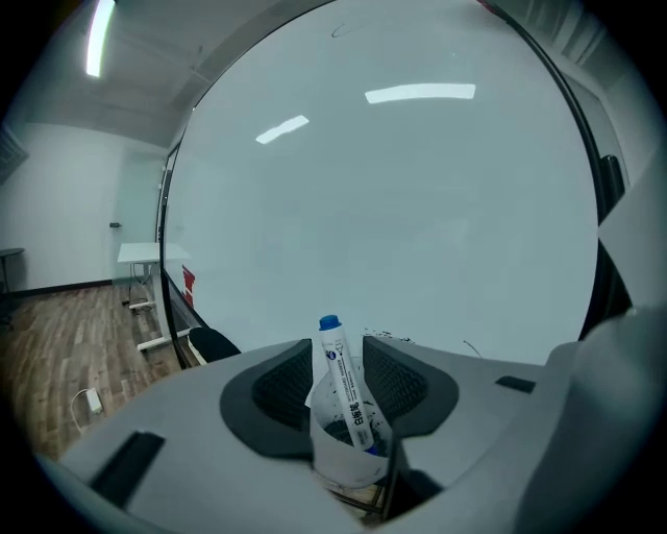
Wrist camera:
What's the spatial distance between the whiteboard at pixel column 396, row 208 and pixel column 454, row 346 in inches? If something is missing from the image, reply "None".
4.2 inches

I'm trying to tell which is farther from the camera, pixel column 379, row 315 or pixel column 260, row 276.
pixel column 260, row 276

